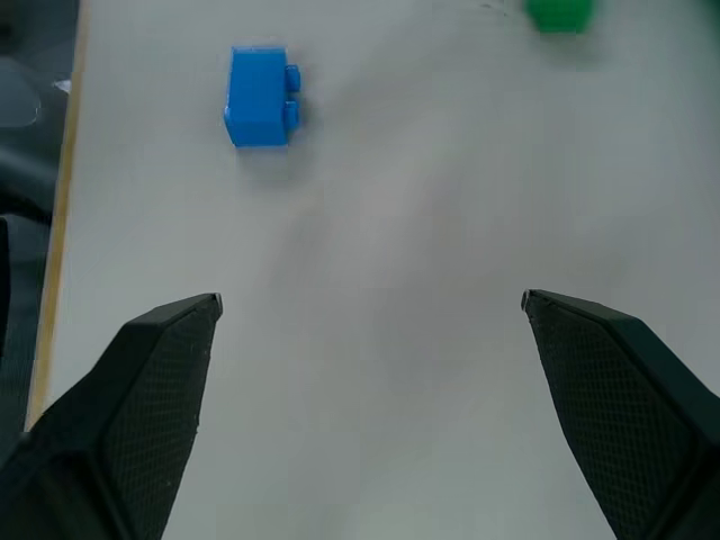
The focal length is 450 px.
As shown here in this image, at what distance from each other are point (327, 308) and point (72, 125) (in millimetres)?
135

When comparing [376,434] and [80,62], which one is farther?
[80,62]

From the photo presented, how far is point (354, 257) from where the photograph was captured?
0.17 m

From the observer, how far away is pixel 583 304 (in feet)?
0.29

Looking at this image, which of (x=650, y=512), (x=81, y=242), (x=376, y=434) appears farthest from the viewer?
(x=81, y=242)

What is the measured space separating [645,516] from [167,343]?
0.08 metres

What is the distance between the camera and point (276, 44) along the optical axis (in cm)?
20.0

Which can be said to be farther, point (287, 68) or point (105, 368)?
point (287, 68)

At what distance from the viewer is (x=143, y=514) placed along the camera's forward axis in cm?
6.4

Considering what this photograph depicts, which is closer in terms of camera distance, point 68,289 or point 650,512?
point 650,512

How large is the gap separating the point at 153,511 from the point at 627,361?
76mm

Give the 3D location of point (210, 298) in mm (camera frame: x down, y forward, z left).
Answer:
(7, 102, 33)

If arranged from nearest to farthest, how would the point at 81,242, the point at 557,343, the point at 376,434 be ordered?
the point at 557,343
the point at 376,434
the point at 81,242

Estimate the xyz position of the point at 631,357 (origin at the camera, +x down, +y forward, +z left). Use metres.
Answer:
(0.014, 0.068, -0.043)

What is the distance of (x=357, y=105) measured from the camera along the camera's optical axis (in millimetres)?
189

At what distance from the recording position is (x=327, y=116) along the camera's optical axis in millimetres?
188

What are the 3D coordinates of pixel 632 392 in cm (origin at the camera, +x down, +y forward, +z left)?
(1.9, 6.6, -4.2)

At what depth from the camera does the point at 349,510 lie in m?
0.13

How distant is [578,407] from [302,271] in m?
0.11

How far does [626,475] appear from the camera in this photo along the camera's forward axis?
6.8 centimetres

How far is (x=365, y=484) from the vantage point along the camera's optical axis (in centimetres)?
13.7

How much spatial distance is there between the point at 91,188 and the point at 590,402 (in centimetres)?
18.8

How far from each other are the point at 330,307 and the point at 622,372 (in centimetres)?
10.3
